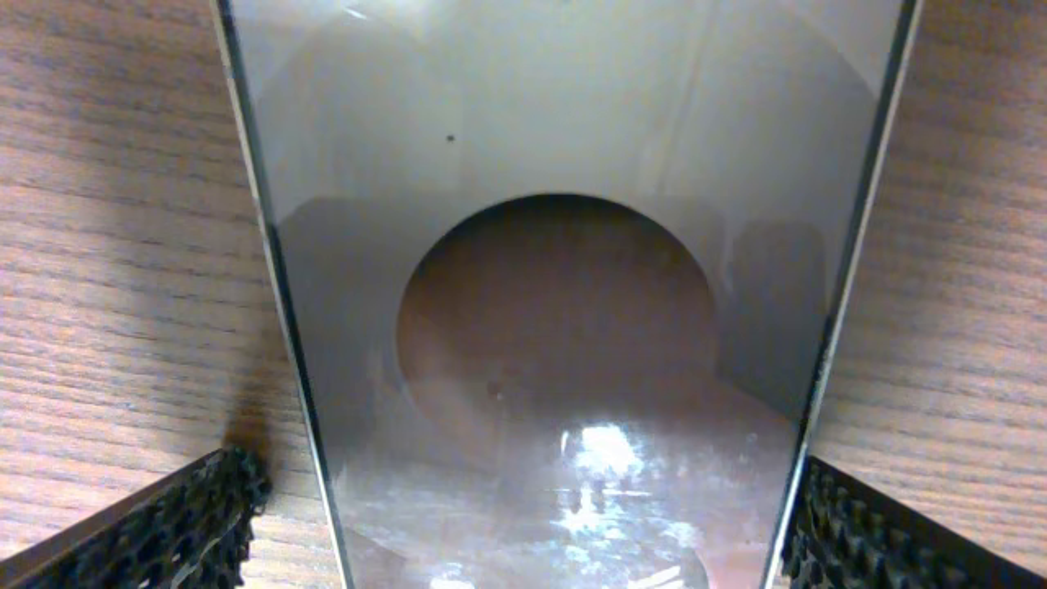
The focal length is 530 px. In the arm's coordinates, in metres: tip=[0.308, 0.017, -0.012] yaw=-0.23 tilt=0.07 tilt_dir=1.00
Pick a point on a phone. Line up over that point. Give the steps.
Phone: at (565, 174)
Where the gripper would land: (522, 482)
Error right in the picture ~ 0.005 m
Error up in the picture ~ 0.056 m
Picture right, in the arm's axes = (cos(yaw), sin(yaw)) = (cos(-0.23), sin(-0.23)) = (0.974, -0.228)
Picture up, in the arm's axes = (-sin(yaw), cos(yaw)) = (0.228, 0.974)
Move = error right * picture right + error up * picture up = 0.005 * (0.974, -0.228) + 0.056 * (0.228, 0.974) = (0.018, 0.053) m
Target = tip + move = (0.308, 0.017) + (0.018, 0.053) = (0.326, 0.070) m
Distance to move = sqrt(0.018**2 + 0.053**2) = 0.056 m
Lined up before the move (within 0.02 m)? 0.056 >= 0.02, so no
